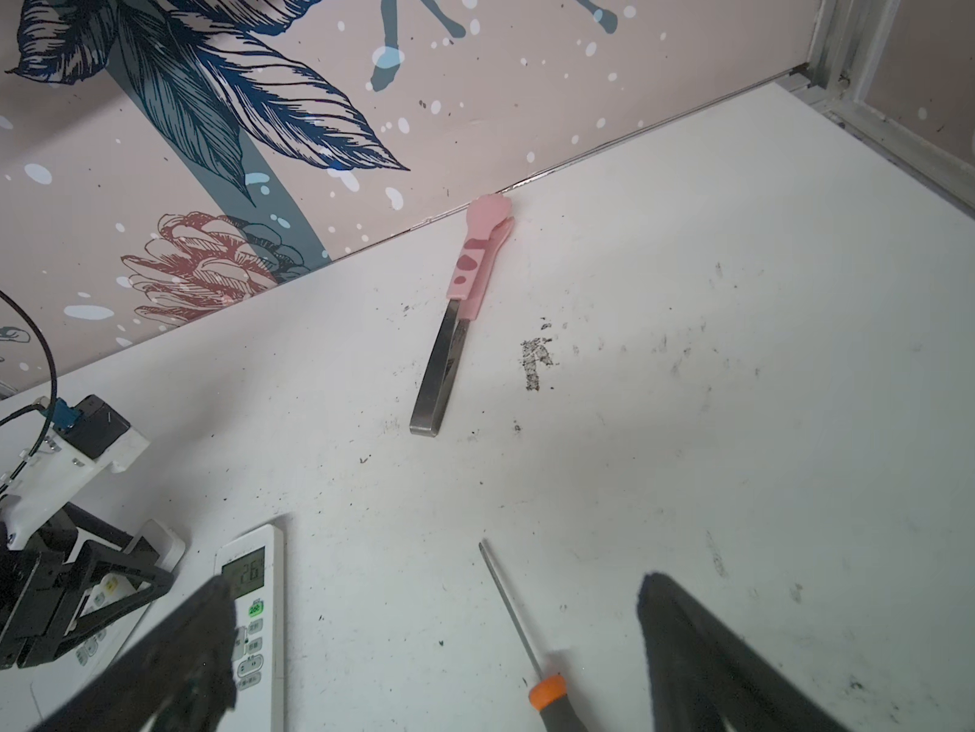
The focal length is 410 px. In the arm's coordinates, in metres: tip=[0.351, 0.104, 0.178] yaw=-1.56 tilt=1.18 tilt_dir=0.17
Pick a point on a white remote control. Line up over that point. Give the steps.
White remote control: pixel (249, 562)
Spot straight below the gripper: (548, 665)
Error right in the picture ≈ -0.202 m
Error up in the picture ≈ 0.063 m
Picture right, in the arm's axes = (cos(yaw), sin(yaw)) = (cos(-1.56), sin(-1.56)) = (0.011, -1.000)
Picture up, in the arm's axes = (-sin(yaw), cos(yaw)) = (1.000, 0.011)
Move = error right * picture right + error up * picture up = -0.202 * (0.011, -1.000) + 0.063 * (1.000, 0.011) = (0.061, 0.203) m
New position = tip + move = (0.351, 0.104) + (0.061, 0.203) = (0.412, 0.307) m
Distance to move = sqrt(0.061^2 + 0.203^2) = 0.212 m
Already lined up (within 0.02 m)? 0.212 >= 0.02, so no
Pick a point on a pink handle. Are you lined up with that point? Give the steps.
Pink handle: pixel (489, 211)
Spot straight below the gripper: (548, 665)
Error right in the picture ≈ 0.007 m (measured in the arm's xy plane; from this camera angle, the point appears left of the landing spot)
Error up in the picture ≈ 0.333 m
Picture right, in the arm's axes = (cos(yaw), sin(yaw)) = (cos(-1.56), sin(-1.56)) = (0.011, -1.000)
Picture up, in the arm's axes = (-sin(yaw), cos(yaw)) = (1.000, 0.011)
Move = error right * picture right + error up * picture up = 0.007 * (0.011, -1.000) + 0.333 * (1.000, 0.011) = (0.333, -0.003) m
New position = tip + move = (0.351, 0.104) + (0.333, -0.003) = (0.684, 0.101) m
Distance to move = sqrt(0.333^2 + (-0.003)^2) = 0.333 m
Lined up (within 0.02 m)? 0.333 >= 0.02, so no
